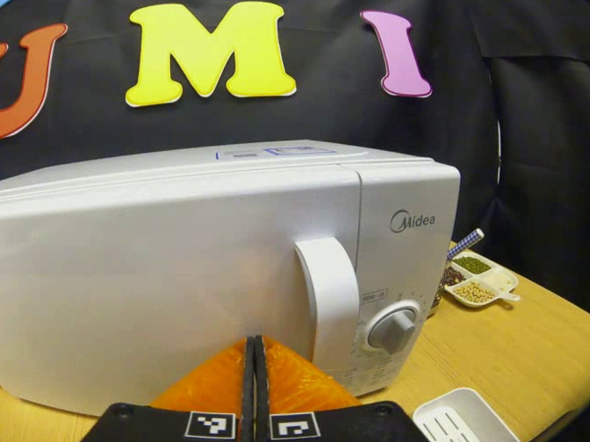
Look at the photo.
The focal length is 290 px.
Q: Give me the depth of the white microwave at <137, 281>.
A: 111 mm
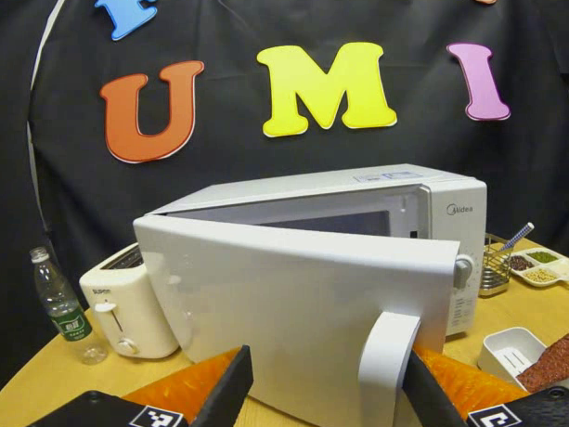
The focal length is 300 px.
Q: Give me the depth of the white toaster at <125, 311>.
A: 339 mm
